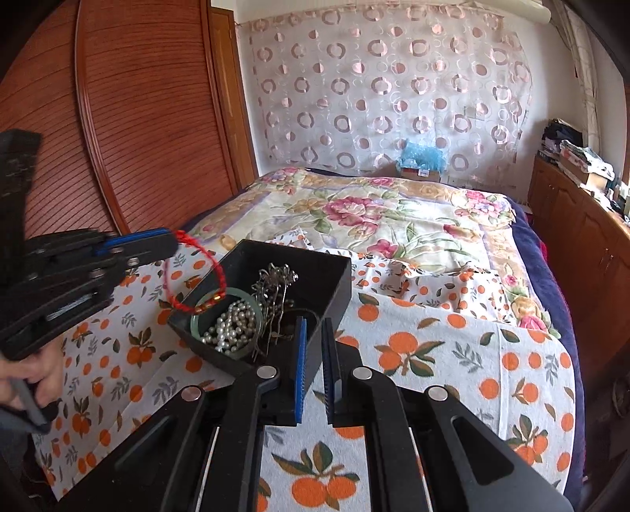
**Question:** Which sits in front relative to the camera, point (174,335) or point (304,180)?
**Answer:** Point (174,335)

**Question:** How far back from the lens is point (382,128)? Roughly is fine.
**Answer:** 5 feet

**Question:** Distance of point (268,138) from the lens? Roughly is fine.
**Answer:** 7 feet

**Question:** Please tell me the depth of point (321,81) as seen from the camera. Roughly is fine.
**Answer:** 5 feet

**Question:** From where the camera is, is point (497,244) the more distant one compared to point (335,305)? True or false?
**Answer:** True

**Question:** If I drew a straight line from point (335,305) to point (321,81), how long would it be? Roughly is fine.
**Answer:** 7 feet

